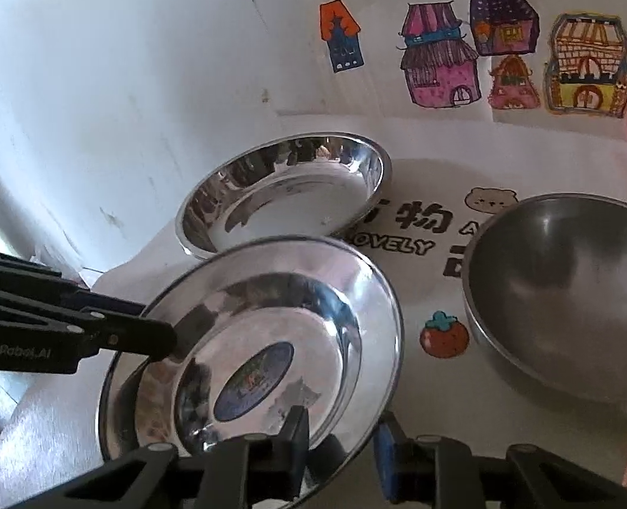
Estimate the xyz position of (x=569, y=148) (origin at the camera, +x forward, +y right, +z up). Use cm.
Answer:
(32.1, 21.6, 9.8)

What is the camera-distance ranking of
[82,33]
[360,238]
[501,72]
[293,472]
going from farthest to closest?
[82,33], [501,72], [360,238], [293,472]

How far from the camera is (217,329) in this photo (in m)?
0.204

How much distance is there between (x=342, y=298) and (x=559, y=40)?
0.311 meters

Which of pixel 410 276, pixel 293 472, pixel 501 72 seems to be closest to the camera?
pixel 293 472

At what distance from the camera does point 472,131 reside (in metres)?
0.374

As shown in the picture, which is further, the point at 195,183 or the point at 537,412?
the point at 195,183

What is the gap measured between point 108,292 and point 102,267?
92.8 centimetres

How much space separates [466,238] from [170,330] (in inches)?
7.35

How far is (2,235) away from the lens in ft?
4.934

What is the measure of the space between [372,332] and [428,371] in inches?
2.48

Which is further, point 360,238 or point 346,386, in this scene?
point 360,238

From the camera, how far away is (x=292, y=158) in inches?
14.50

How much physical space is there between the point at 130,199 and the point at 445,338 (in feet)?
2.482

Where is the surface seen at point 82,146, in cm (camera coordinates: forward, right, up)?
(77.0, -46.2, 23.0)

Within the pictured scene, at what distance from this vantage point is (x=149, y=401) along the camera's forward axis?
0.593 feet

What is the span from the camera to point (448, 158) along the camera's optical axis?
34.9cm

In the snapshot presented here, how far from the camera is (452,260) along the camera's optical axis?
0.846 feet

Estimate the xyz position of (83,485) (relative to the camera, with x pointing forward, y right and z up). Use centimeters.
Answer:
(6.6, -4.5, -4.2)

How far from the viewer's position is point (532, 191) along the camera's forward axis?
0.951 ft

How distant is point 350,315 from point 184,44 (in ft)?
1.570

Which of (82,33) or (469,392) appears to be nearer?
(469,392)

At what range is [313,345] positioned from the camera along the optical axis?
181 millimetres
